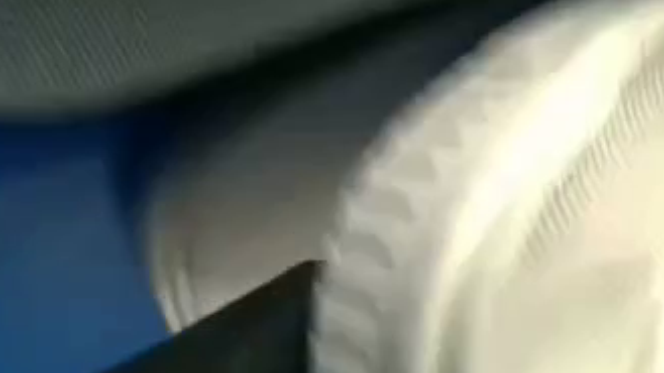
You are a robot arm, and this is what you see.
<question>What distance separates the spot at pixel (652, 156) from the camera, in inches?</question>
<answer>The z-distance from the camera to the spot at pixel (652, 156) is 4.3 inches.</answer>
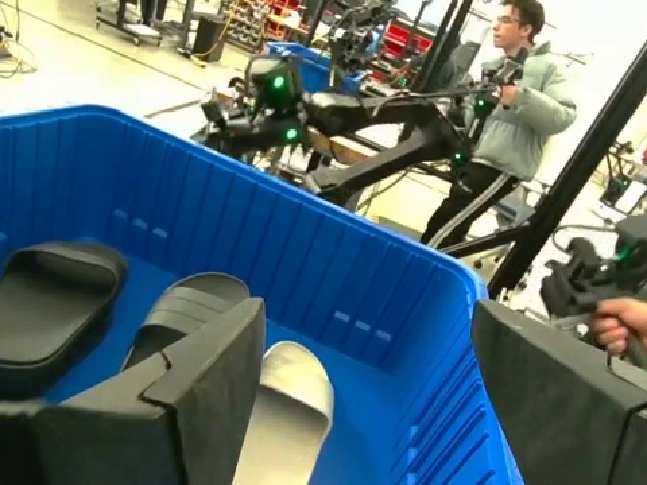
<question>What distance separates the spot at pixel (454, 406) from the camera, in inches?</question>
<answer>The z-distance from the camera to the spot at pixel (454, 406) is 15.8 inches.</answer>
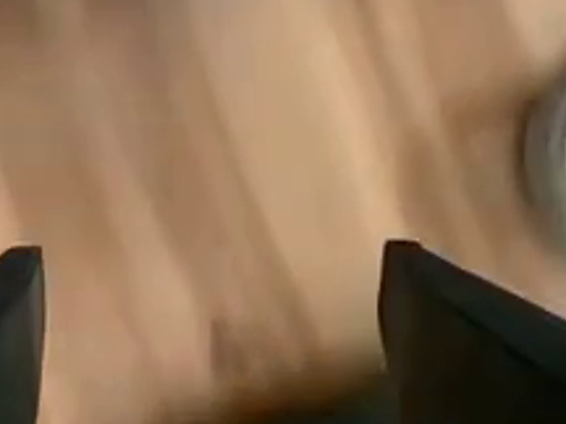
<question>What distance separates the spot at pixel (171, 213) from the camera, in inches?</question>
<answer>The z-distance from the camera to the spot at pixel (171, 213) is 12.0 inches.</answer>
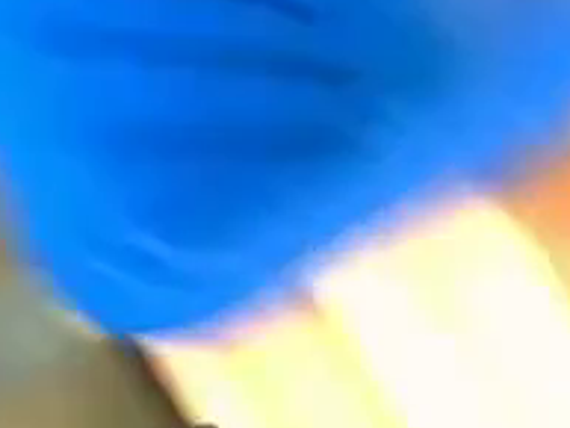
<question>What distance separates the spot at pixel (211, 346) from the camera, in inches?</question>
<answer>The z-distance from the camera to the spot at pixel (211, 346) is 18.1 inches.</answer>
